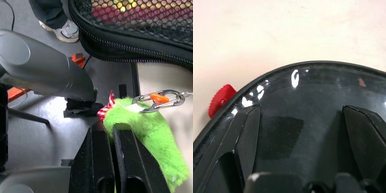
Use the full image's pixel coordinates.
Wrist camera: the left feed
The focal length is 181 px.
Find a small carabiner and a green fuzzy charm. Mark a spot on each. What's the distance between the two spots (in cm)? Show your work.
Small carabiner: at (157, 98), depth ≈ 11.5 cm
Green fuzzy charm: at (154, 138), depth ≈ 9.9 cm
Gap across the image ≈ 2.4 cm
Depth gap = 11.5 - 9.9 = 1.6 cm
Distance = √(gap across the image² + depth gap²) = √(2.4² + 1.6²) = 2.9 cm
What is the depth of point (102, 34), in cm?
14.3
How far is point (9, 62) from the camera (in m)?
0.272
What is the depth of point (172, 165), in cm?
9.9
